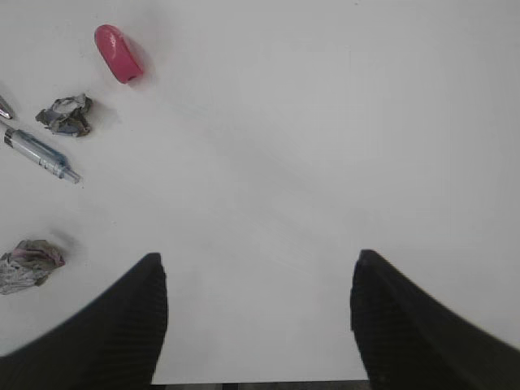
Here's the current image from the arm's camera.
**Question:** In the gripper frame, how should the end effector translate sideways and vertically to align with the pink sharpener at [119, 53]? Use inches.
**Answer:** Left by 3.7 inches and up by 1.5 inches.

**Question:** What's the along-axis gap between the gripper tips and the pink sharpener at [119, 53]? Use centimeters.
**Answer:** ~19.9 centimeters.

